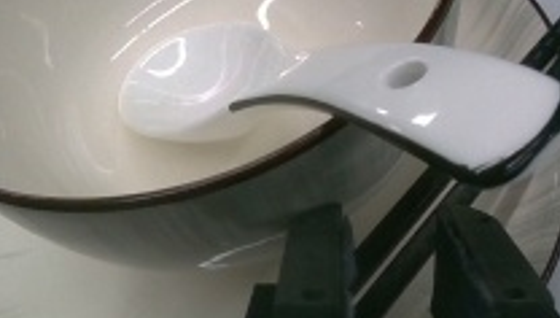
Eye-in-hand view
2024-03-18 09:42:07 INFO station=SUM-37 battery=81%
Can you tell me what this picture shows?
A glossy spoon rests in a pale, dark-rimmed bowl, with the dark jaws of a gripper at the bottom edge of the view.
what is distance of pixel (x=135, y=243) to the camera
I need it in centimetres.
10
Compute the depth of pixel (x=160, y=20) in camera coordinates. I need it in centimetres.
16
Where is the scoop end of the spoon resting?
Inside the bowl
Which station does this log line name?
The log line names station SUM-37.
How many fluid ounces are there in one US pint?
16 fluid ounces
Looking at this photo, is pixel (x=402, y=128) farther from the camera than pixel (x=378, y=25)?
No
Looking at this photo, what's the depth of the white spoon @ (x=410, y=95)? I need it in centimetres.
8
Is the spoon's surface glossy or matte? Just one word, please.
Glossy
